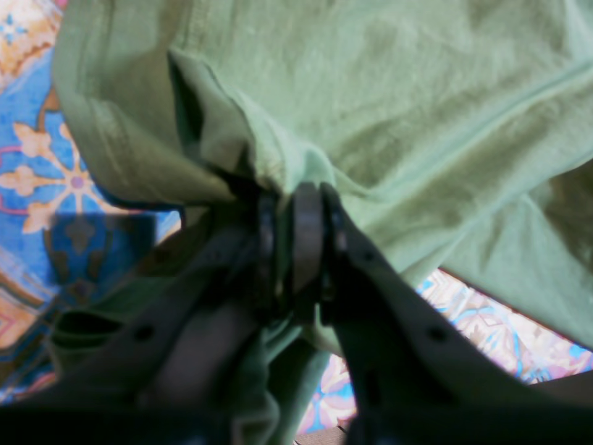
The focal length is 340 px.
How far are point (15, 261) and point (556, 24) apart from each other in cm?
31.4

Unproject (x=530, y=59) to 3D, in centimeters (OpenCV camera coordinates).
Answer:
(13.5, -9.4, 19.2)

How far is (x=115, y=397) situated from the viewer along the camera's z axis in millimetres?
49

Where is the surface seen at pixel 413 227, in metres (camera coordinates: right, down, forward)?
(0.061, 0.002, 0.176)

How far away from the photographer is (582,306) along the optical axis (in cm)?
23.7

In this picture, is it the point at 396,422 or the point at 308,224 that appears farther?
the point at 308,224

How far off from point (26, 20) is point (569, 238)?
333 mm

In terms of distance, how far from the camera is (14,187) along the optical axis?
0.487ft

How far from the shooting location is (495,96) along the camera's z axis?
0.185 metres

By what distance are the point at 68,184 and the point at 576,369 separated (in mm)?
372

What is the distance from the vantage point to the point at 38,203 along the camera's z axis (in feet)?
0.497

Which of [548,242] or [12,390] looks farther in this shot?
[548,242]

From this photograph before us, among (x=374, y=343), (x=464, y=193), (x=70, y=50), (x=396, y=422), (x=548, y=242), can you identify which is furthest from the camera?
(x=548, y=242)

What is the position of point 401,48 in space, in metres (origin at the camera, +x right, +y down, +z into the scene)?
(0.053, -0.087, 0.169)

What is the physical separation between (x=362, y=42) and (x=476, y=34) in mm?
72

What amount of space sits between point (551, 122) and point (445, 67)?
7.5 centimetres

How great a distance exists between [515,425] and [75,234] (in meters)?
0.176

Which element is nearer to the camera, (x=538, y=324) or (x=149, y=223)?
(x=149, y=223)

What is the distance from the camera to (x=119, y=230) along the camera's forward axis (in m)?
0.162

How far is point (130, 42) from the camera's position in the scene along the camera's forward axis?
13.8cm

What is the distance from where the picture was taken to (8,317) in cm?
15.3

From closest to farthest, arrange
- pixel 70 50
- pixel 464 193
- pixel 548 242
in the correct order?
1. pixel 70 50
2. pixel 464 193
3. pixel 548 242

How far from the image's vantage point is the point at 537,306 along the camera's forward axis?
0.754 feet
